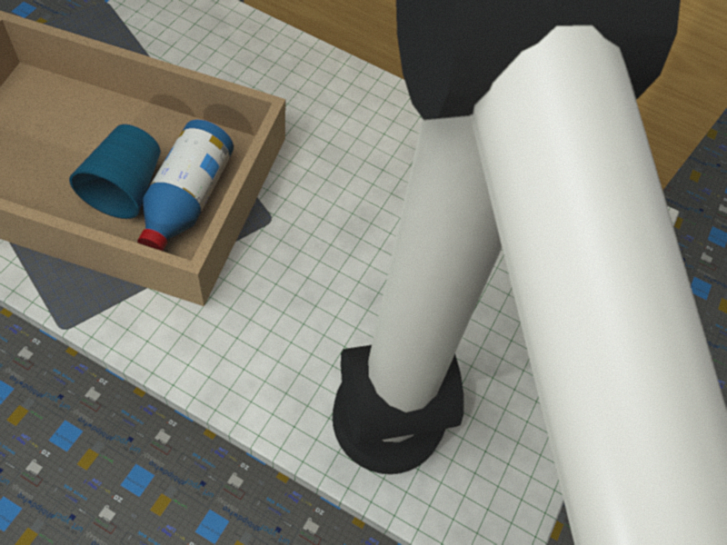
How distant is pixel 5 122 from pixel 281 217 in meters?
0.369

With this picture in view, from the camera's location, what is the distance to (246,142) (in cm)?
94.2

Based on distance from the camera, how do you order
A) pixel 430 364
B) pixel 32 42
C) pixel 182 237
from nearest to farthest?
pixel 430 364, pixel 182 237, pixel 32 42

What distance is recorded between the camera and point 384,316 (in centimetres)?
55.8

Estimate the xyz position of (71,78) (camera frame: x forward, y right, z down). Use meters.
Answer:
(0.965, -0.384, -0.255)

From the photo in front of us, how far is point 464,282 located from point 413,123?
559mm

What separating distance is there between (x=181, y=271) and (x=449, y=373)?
301 mm

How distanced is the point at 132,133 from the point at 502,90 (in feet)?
2.083

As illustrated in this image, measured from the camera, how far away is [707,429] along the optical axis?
0.872 feet

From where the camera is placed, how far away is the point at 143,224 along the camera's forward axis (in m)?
0.867

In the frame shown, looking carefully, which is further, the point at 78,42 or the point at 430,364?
the point at 78,42

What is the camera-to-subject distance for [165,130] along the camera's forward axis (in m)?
0.939

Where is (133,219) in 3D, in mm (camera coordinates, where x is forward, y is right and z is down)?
(869, -273, -63)

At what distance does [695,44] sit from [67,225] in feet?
2.838

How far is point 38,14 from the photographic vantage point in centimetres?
210.8

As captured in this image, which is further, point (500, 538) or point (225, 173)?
point (225, 173)

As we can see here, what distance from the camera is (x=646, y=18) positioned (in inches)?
11.87

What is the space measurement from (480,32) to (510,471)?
1.900 feet

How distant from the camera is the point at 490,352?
0.835 metres

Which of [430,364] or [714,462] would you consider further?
[430,364]

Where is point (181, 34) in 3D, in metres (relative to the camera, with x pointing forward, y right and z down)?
(1.029, -0.255, -0.333)

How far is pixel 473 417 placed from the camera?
2.608 ft

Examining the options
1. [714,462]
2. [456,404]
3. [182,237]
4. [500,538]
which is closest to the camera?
[714,462]
